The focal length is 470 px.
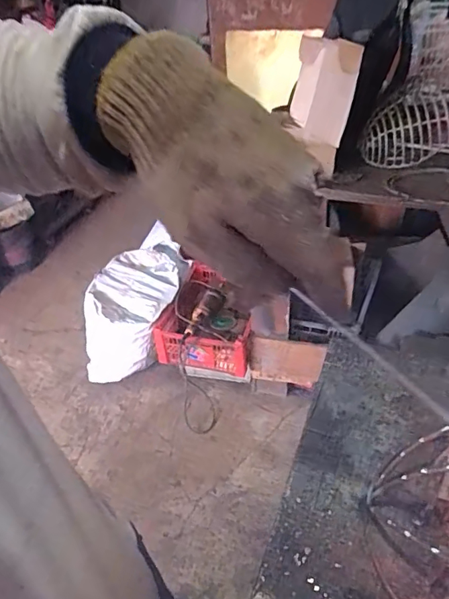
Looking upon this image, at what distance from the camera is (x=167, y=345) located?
63.54 inches

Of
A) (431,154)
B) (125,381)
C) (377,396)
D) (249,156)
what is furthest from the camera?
(125,381)

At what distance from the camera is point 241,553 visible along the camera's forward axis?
1230mm

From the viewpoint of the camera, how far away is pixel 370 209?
1.89 m

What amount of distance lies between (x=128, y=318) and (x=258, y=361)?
468 mm

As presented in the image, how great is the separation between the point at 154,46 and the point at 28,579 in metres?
0.27

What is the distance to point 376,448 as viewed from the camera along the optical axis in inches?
17.61

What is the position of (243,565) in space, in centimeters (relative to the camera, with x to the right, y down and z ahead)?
(5.4, 73.0, 120.0)

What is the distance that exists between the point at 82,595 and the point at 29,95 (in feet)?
0.94

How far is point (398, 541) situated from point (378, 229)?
1.68 metres

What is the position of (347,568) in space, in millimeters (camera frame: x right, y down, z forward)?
(102, 221, 359)

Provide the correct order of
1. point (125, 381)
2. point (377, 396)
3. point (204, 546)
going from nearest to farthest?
1. point (377, 396)
2. point (204, 546)
3. point (125, 381)

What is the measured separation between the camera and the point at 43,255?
8.862 feet

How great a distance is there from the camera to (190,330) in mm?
1571

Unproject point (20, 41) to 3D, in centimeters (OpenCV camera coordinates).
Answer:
(-12.1, -15.0, 30.9)

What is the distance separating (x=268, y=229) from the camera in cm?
24.5

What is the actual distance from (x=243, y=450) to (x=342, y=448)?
3.663 feet

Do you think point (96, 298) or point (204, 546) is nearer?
point (204, 546)

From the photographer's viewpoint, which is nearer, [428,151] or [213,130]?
[213,130]

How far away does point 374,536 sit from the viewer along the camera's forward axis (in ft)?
1.25

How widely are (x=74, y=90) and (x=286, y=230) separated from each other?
13.6cm

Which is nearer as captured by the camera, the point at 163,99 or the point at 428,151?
the point at 163,99

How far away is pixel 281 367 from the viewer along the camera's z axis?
1.60 meters
